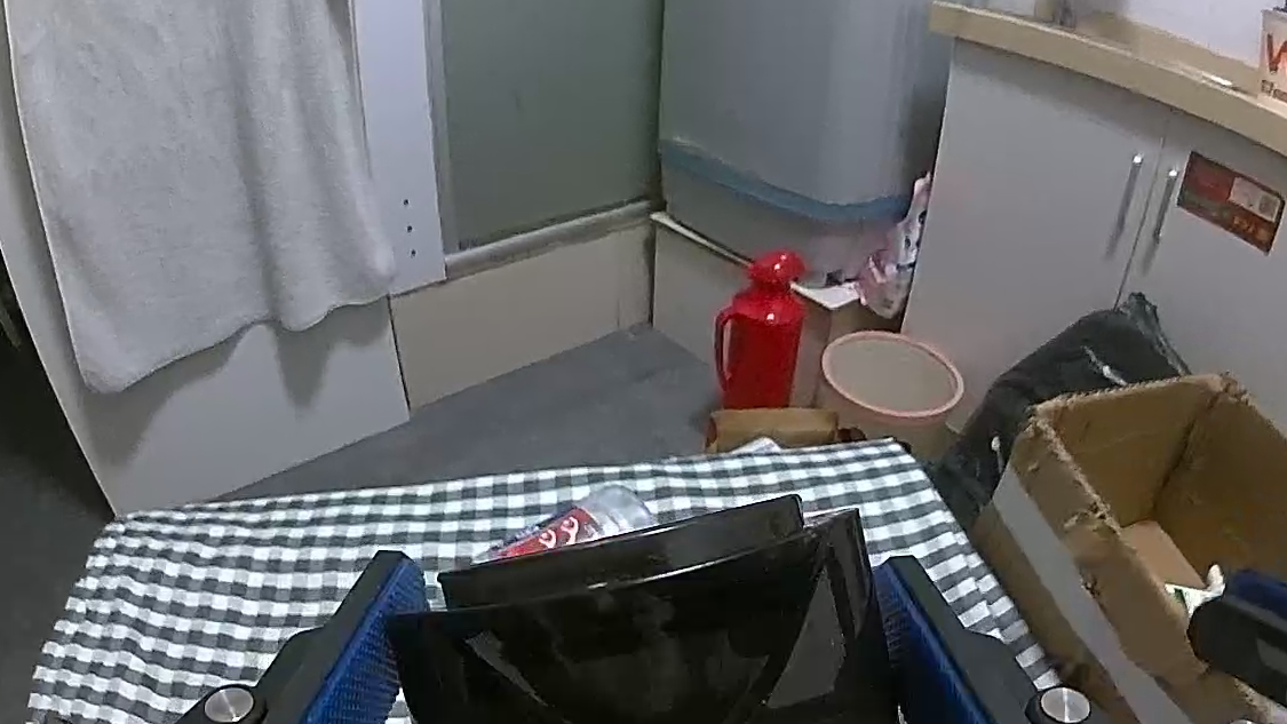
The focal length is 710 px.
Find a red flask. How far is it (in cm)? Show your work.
Pixel: (763, 320)
Opposite edges: (715, 328), (801, 330)
Apparent size = √((801 - 715)² + (330 - 328)²) = 86 px
Actual size ≈ 13.9 cm
Distance = focal length × actual size / apparent size = 710 × 13.9 / 86 = 114.8 cm
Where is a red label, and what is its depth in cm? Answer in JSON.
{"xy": [1215, 191], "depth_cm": 65.4}
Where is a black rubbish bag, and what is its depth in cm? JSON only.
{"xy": [1113, 345], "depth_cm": 77.4}
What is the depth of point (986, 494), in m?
0.880
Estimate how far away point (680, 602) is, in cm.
9.2
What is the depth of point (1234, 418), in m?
0.384
